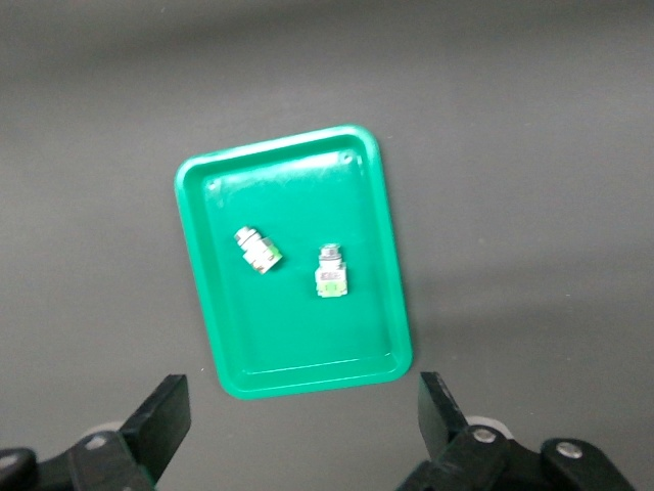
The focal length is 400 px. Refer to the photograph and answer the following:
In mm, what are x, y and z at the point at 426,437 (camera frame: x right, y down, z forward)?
(34, 66, 140)

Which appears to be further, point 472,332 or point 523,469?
point 472,332

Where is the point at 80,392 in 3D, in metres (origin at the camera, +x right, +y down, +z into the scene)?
(-0.382, 0.217, 0.599)

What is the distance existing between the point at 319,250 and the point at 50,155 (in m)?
0.400

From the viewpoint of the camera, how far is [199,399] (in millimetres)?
580

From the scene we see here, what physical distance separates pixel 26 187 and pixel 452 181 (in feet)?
1.942

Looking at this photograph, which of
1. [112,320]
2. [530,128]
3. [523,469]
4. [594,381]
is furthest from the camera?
[112,320]

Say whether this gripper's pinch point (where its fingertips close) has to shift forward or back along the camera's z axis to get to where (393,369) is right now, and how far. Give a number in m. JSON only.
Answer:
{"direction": "forward", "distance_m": 0.349}

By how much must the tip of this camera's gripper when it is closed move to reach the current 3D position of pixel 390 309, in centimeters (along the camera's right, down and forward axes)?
(8.9, 1.5, 34.8)

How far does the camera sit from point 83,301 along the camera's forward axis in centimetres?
57.7

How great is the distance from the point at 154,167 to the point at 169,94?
0.098 m

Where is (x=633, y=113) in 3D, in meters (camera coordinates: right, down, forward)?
(0.362, -0.163, 0.469)

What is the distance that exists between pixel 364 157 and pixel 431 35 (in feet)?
0.550

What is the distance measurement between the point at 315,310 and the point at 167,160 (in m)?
0.287

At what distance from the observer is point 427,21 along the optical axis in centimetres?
47.8

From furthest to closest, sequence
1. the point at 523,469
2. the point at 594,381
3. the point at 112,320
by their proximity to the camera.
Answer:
the point at 112,320, the point at 594,381, the point at 523,469

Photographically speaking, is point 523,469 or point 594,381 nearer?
point 523,469

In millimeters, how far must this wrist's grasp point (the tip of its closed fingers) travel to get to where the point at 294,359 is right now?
404

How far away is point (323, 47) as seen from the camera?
1.620 feet

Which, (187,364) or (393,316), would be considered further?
(187,364)

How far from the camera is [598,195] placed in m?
0.486

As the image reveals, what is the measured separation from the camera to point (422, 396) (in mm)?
143

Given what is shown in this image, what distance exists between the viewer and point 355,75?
0.495 metres

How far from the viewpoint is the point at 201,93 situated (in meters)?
0.517

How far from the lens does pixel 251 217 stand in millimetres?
534

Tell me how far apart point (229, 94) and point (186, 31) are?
3.83 inches

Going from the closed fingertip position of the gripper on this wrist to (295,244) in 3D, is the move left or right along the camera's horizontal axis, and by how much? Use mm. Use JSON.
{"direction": "left", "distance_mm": 36}
